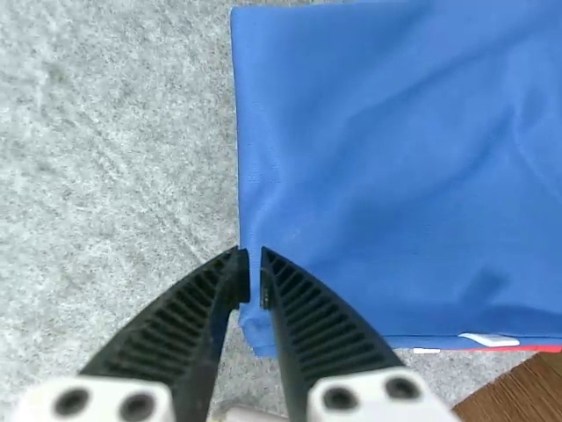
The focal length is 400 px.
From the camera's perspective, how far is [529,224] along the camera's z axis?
0.174 meters

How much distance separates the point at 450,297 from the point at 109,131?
181mm

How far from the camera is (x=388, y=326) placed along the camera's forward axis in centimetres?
18.1

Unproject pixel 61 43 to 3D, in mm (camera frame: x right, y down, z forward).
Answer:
(-101, -76, 188)

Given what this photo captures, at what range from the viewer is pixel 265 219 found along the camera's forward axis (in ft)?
0.572

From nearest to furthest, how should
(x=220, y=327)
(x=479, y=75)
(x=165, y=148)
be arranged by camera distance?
1. (x=220, y=327)
2. (x=479, y=75)
3. (x=165, y=148)

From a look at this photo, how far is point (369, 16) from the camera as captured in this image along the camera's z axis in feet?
0.519

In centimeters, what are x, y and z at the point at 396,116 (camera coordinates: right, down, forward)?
(5.0, -3.7, 16.6)

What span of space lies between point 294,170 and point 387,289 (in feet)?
0.226

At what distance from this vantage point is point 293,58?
0.164 m

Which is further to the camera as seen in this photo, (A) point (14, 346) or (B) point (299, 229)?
(A) point (14, 346)

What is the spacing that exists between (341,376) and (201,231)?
14.4 cm

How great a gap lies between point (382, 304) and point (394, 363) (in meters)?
0.100

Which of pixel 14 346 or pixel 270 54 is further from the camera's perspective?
pixel 14 346

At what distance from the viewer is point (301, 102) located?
0.167 meters

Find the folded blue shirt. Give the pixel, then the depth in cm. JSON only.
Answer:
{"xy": [395, 175], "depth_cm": 17.1}

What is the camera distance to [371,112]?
0.543 ft

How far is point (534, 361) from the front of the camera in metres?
0.320
